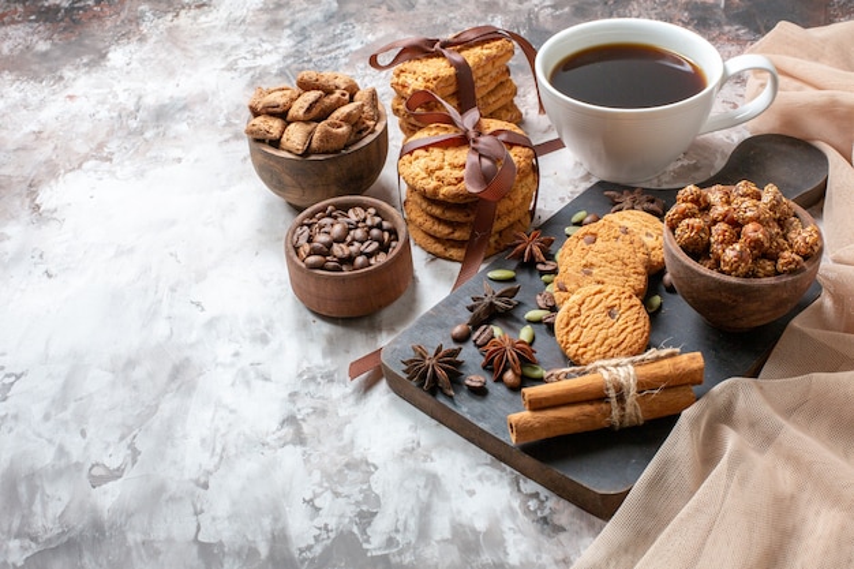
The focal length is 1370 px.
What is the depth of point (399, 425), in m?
0.708
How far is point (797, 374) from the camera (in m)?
0.695
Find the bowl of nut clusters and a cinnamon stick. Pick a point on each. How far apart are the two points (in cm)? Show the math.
Bowl of nut clusters: at (740, 253), depth ≈ 66.3 cm
Cinnamon stick: at (592, 414), depth ≈ 66.3 cm
Gap in the image plane ≈ 10.6 cm
Depth gap = 66.3 - 66.3 = 0.0 cm
Distance = sqrt(gap in the image plane^2 + depth gap^2) = sqrt(10.6^2 + 0.0^2) = 10.6 cm
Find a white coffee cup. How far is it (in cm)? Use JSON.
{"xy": [641, 127], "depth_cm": 78.3}
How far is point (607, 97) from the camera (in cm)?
80.2
